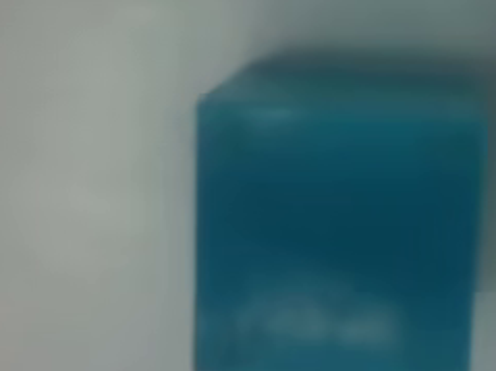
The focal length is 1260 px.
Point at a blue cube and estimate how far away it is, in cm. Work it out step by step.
Pixel: (339, 166)
Edges: (197, 211), (479, 230)
Apparent size = √((479 − 197)² + (230 − 211)²) = 283 px
True size ≈ 3.9 cm
Distance = focal length × true size / apparent size = 1260 × 3.9 / 283 = 17.4 cm
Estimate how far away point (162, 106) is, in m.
0.216
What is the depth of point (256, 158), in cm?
17.5
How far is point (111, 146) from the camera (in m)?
0.217
